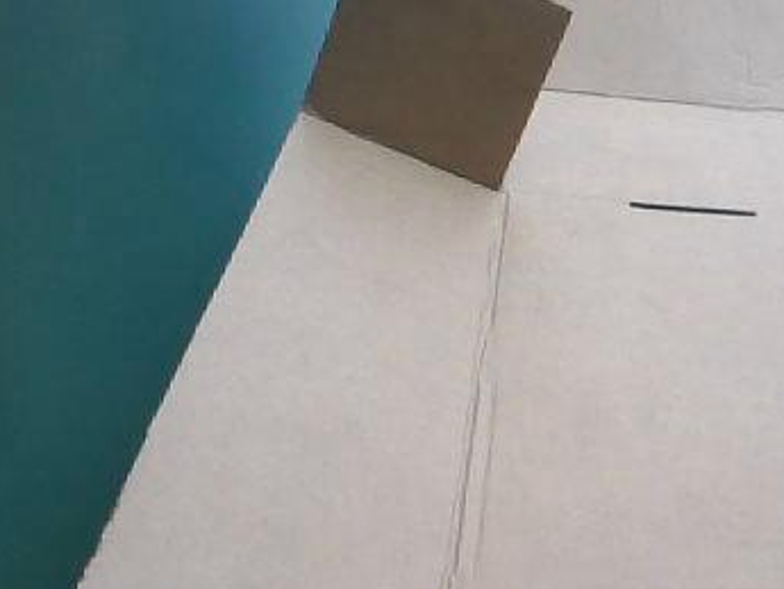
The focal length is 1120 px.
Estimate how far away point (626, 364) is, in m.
0.44
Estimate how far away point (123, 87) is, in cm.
57.2
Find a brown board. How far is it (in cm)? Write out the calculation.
Location: (439, 48)
Endpoints: (334, 15), (535, 95)
Size in the image = √((535 − 334)² + (95 − 15)²) = 216 px
Real size ≈ 9.6 cm
Distance = focal length × real size ÷ size in the image = 1120 × 9.6 ÷ 216 = 49.8 cm
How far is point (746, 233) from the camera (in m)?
0.52
